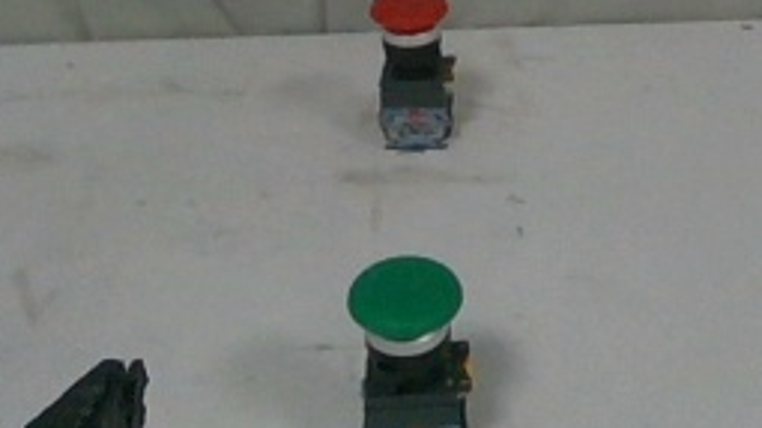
The physical width of the green button at pixel column 404, row 294 comes out to 3.6 cm.
Of the two, the red-capped button at pixel column 404, row 10 and the green button at pixel column 404, row 294, the one nearest the camera is the green button.
